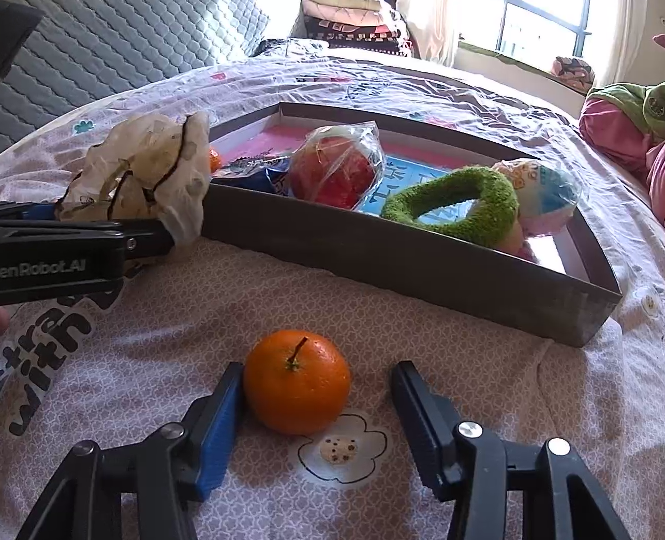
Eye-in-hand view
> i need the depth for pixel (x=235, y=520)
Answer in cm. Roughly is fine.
7
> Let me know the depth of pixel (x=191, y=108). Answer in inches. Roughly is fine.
15
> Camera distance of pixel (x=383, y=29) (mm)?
1421
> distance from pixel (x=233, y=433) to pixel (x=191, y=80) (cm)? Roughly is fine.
70
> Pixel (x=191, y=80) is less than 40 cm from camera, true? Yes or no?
no
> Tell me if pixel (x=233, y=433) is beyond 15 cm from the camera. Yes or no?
no
